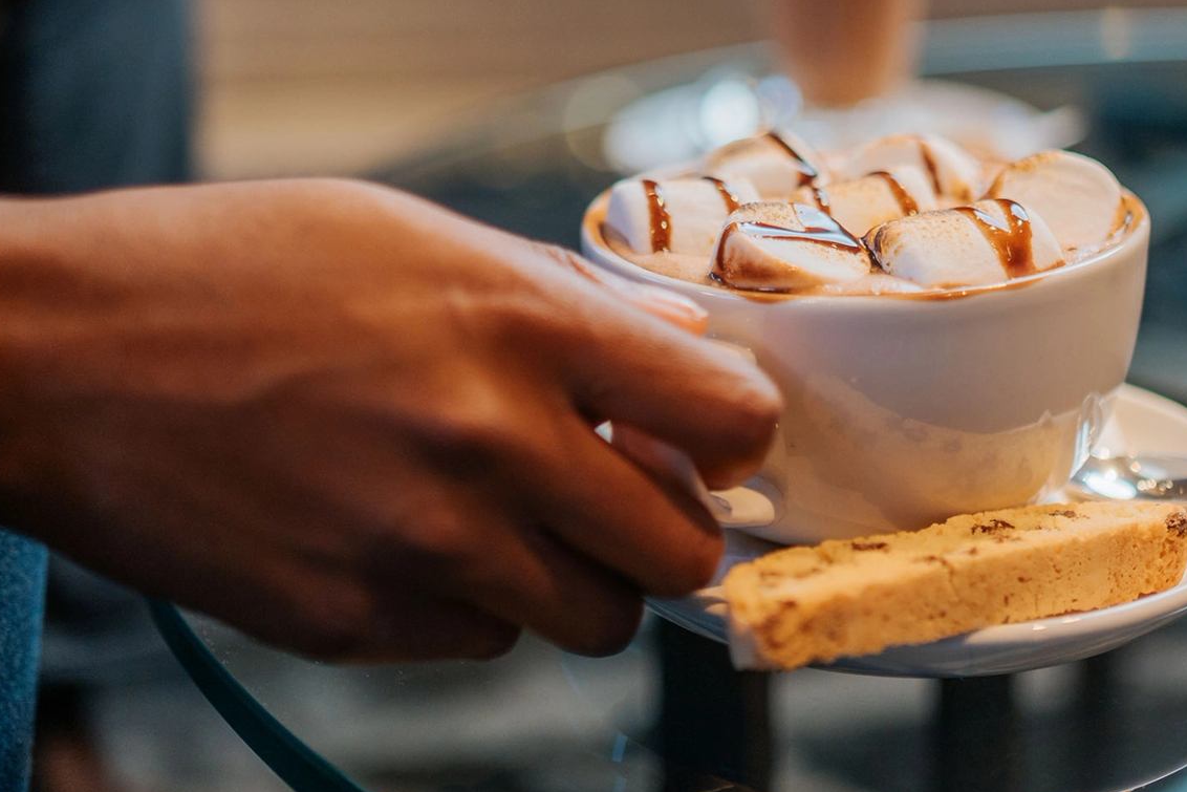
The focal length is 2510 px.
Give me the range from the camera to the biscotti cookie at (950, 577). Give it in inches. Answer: 20 in
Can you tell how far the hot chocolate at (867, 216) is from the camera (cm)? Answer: 55 cm
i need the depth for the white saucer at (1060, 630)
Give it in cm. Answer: 50 cm
